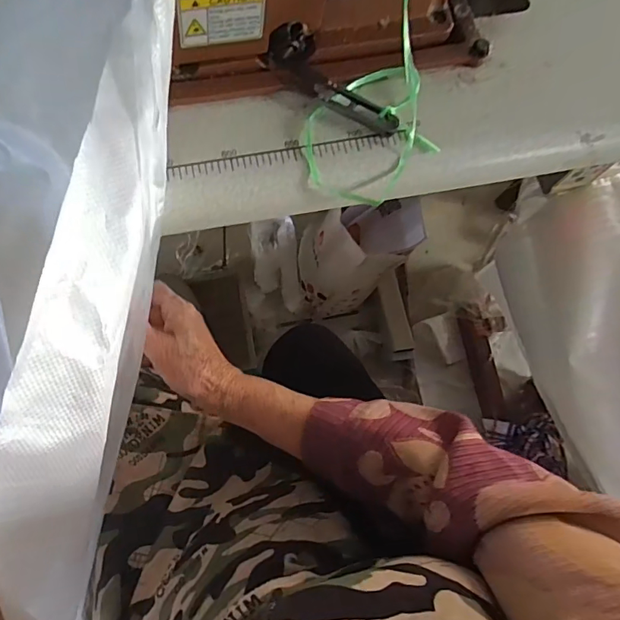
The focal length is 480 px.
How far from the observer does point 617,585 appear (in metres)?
0.232

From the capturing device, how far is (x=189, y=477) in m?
0.476

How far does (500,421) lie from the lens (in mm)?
1049

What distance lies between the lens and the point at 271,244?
3.709ft

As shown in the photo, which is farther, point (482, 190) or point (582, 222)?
point (482, 190)

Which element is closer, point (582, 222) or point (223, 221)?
point (223, 221)

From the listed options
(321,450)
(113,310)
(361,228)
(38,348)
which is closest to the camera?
(38,348)

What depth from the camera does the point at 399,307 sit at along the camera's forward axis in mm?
1076

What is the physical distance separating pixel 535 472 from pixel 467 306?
2.822 ft

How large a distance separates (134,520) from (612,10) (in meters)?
0.747

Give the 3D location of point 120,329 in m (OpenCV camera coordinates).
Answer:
(-0.124, 0.014, 0.293)

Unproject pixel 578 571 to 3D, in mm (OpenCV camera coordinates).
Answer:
(129, 130, 246)

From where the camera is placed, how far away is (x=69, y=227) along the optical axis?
10.27 inches

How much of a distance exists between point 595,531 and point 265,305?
34.20 inches

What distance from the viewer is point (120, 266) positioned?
0.290 metres

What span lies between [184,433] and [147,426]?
4.6 cm

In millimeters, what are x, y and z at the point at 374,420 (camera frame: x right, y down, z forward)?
(46, 87, 368)

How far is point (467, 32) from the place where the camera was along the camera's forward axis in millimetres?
447

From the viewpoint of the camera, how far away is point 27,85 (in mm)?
309

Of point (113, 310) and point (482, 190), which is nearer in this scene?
point (113, 310)

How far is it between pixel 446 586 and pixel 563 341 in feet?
1.328

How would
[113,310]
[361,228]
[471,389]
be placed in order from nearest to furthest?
[113,310]
[361,228]
[471,389]

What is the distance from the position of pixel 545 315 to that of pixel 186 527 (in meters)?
0.486
